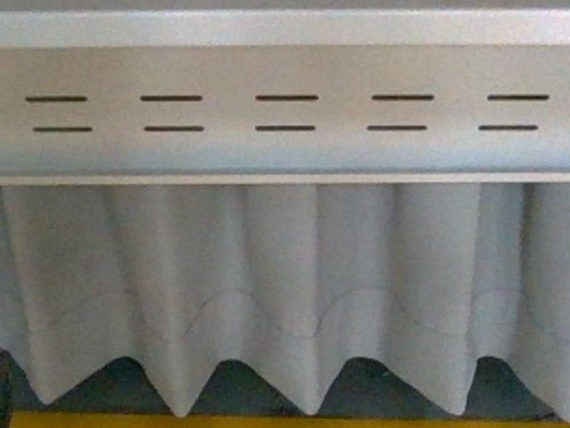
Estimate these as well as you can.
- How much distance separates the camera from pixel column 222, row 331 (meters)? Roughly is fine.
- Roughly 0.75 meters
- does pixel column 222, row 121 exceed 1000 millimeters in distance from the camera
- No
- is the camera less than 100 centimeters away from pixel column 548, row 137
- Yes
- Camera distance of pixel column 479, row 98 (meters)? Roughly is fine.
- Roughly 0.68 meters
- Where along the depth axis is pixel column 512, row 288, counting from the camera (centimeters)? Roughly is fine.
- Roughly 77 centimeters
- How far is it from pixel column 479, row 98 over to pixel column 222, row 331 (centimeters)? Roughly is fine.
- Roughly 33 centimeters
